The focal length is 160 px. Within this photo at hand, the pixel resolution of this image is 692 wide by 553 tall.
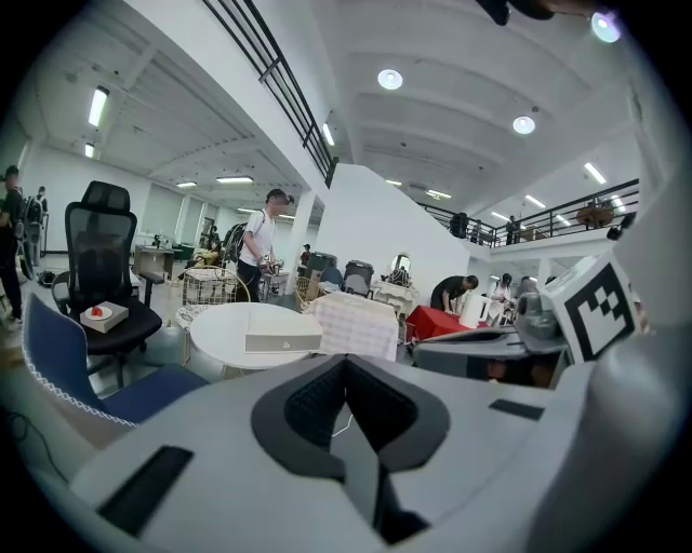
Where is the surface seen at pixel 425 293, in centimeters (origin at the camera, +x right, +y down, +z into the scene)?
(196.4, 42.4, 374.5)

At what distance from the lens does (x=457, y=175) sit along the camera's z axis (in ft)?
17.07

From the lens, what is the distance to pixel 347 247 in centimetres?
398.7

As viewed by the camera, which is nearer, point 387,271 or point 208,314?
point 208,314

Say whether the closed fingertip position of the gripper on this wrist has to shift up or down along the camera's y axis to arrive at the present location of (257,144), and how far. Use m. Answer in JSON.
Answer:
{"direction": "up", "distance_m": 2.064}

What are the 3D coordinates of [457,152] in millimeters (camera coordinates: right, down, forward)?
(3839, -4207, 4109)

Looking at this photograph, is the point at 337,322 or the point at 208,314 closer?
the point at 208,314

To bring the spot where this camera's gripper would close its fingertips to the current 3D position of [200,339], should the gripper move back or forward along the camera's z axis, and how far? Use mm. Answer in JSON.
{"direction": "forward", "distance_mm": 268}

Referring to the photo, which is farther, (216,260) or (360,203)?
(360,203)

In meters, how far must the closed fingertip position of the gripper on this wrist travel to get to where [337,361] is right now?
0.02

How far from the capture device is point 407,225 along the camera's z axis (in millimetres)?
3787

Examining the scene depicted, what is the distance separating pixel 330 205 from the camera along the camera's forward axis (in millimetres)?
4080

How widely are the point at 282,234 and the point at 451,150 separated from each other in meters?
6.86

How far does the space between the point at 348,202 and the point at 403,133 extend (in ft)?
10.84

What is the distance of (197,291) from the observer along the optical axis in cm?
143.0

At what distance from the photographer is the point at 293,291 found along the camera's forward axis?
12.079 feet

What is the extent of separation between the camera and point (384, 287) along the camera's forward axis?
134.92 inches

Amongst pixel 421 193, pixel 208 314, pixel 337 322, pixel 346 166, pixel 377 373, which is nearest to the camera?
pixel 377 373

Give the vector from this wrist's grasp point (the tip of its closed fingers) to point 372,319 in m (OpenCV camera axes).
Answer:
(0.179, 0.243, 0.977)

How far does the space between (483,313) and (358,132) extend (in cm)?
635.8

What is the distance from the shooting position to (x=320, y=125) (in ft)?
9.80

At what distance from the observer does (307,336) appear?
1.609ft

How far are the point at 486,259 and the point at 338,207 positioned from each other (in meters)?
5.33

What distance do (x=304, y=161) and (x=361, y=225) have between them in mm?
1967

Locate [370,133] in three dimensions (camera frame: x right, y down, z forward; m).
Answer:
(0.870, -4.926, 4.536)

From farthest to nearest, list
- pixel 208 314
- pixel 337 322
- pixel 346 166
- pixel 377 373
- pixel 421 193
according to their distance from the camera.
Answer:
1. pixel 421 193
2. pixel 346 166
3. pixel 337 322
4. pixel 208 314
5. pixel 377 373

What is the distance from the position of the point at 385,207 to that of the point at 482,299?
342.2 cm
